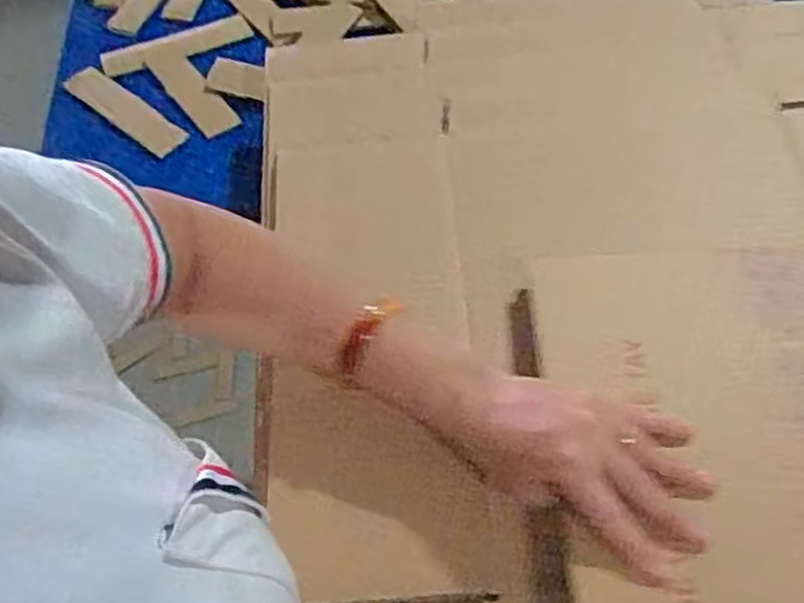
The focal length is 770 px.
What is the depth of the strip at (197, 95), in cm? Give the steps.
Opposite edges: (156, 40), (234, 129)
Actual span ≈ 12.1 cm
Apparent span = sqrt((234 - 156)^2 + (129 - 40)^2) = 118 px
Distance = focal length * actual span / apparent span = 770 * 12.1 / 118 = 79.0 cm
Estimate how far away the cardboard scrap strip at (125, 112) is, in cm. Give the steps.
Opposite edges: (74, 74), (176, 148)
Actual span ≈ 12.8 cm
Apparent span = sqrt((176 - 74)^2 + (148 - 74)^2) = 126 px
Distance = focal length * actual span / apparent span = 770 * 12.8 / 126 = 78.2 cm
